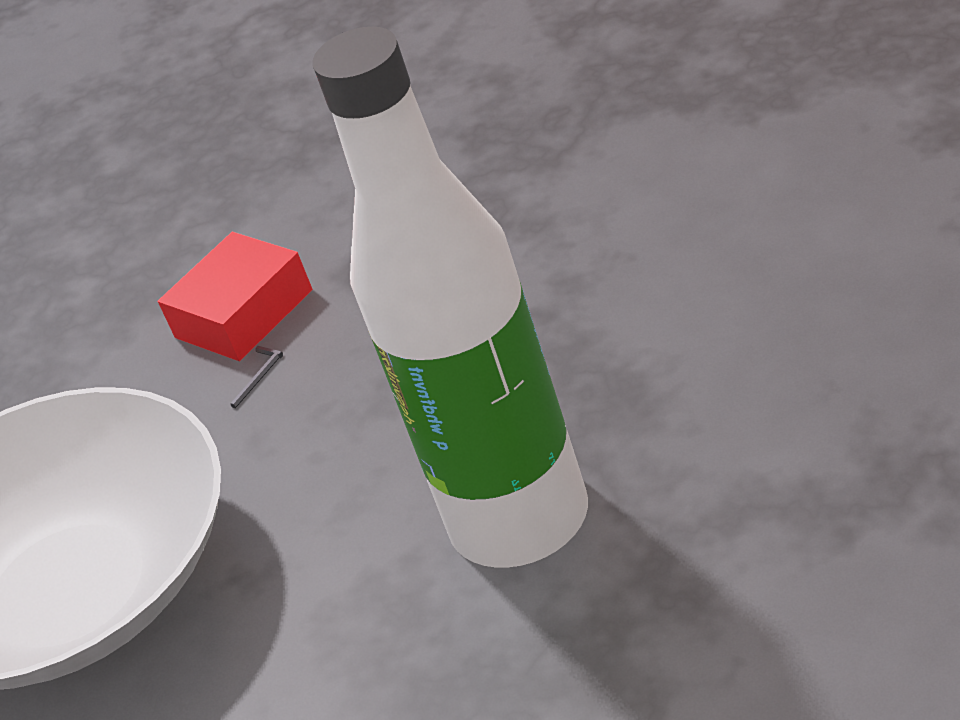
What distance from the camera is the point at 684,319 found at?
2.970 feet

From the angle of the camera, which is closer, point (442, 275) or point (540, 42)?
point (442, 275)

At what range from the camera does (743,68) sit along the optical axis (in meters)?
1.037

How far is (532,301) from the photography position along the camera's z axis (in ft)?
3.090

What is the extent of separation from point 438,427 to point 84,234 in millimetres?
374

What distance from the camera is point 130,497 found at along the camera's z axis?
901 millimetres

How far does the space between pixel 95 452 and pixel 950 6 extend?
480 mm

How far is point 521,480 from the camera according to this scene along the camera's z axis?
792mm

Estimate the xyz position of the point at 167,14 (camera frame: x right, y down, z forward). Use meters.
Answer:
(-0.189, -0.209, 1.234)

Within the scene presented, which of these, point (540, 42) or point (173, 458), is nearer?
point (173, 458)

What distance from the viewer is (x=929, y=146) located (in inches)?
37.45

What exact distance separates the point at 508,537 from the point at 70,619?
7.63 inches

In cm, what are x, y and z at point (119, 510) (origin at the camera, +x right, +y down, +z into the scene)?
(-15.9, 6.6, 90.0)

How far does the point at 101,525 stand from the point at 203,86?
1.144ft

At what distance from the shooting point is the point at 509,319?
753mm

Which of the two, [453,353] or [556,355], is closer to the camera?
[453,353]

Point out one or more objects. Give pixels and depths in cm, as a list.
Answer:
- hex key (259, 374): 94.9 cm

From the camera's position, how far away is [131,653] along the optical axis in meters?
0.839
